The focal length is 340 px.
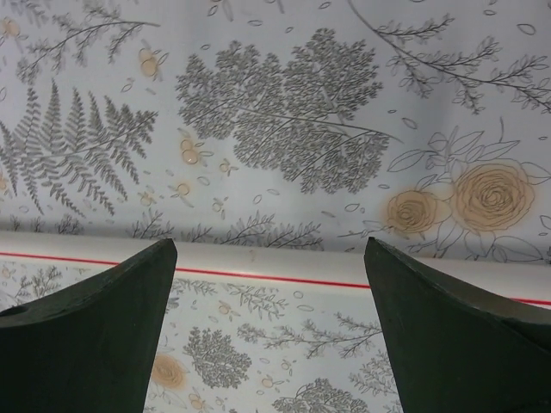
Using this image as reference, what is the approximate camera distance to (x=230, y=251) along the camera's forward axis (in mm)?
222

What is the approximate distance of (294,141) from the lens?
0.653 feet

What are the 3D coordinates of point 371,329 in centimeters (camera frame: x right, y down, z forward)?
(6.6, 8.3, 22.7)

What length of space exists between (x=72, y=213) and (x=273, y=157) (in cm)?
17.5

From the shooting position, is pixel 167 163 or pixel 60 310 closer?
pixel 60 310

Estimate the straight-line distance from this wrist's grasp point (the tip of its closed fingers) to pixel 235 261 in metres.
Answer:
0.078

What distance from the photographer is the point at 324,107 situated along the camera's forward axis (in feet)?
0.617

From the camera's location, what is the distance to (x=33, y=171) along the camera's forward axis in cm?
26.4

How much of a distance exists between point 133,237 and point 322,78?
0.179 m

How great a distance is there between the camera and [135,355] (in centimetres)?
10.8

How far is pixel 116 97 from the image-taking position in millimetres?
222

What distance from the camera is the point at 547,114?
0.528 feet

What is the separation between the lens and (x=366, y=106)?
18.2 cm

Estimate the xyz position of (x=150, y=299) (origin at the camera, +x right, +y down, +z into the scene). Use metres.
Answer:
(-0.044, 0.033, 0.120)

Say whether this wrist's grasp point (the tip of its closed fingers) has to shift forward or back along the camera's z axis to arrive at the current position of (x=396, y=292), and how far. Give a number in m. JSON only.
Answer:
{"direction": "back", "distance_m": 0.036}

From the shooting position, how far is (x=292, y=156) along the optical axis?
0.664 ft

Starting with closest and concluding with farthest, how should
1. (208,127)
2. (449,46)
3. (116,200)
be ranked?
(449,46), (208,127), (116,200)

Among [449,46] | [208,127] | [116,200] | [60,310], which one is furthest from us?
[116,200]

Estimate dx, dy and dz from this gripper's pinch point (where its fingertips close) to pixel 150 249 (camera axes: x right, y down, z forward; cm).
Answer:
(-4.6, -0.2, -2.0)

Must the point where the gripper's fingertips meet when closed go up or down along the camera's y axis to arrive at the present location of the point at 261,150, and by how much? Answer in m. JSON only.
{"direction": "up", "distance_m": 0.053}

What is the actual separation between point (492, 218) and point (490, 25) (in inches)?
3.80

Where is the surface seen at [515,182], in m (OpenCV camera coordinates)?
(0.126, -0.013, 0.174)

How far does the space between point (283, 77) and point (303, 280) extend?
4.81 inches

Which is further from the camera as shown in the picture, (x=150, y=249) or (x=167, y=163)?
(x=167, y=163)

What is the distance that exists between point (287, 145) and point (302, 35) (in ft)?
0.196

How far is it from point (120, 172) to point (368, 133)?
17.3cm

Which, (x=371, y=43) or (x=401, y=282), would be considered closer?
(x=401, y=282)
